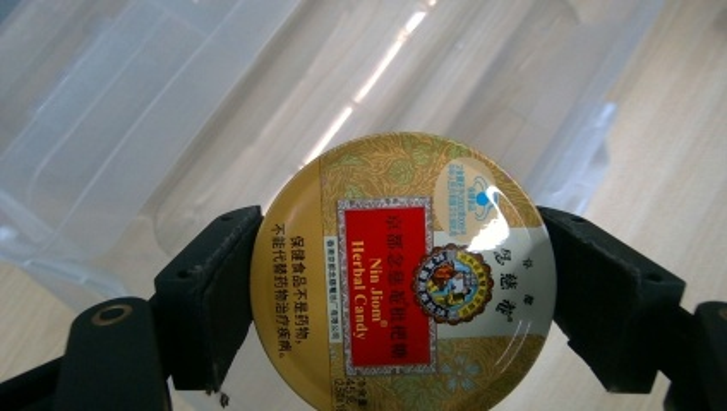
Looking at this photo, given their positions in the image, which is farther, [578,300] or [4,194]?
[4,194]

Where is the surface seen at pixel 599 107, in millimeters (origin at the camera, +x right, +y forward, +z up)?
(161, 253, 68)

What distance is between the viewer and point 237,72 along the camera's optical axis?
0.263m

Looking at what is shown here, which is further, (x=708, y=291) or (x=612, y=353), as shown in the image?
(x=708, y=291)

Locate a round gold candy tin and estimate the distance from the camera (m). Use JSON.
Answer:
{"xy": [403, 278], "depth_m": 0.078}

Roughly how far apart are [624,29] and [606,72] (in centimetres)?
3.6

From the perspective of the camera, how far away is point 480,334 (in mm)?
78

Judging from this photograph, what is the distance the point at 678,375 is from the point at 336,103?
0.230 m

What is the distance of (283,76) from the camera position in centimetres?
26.2

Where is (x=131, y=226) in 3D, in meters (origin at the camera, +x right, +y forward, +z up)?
(-0.158, 0.251, -0.014)

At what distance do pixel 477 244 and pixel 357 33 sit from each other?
0.230 metres

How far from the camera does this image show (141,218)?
25.1 centimetres

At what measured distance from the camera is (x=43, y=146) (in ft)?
0.855

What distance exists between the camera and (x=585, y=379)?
0.228 metres

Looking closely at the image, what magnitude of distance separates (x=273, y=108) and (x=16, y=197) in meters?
0.189

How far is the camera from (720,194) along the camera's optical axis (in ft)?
0.791

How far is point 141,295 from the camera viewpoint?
0.799 ft
